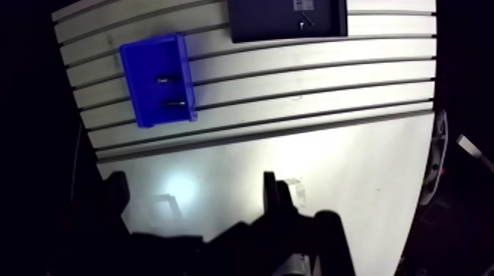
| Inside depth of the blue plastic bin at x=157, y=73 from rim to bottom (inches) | 2.9 in |
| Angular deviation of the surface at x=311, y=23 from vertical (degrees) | 88 degrees |
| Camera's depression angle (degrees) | 66 degrees |
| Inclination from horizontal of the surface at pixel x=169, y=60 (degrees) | 2 degrees |
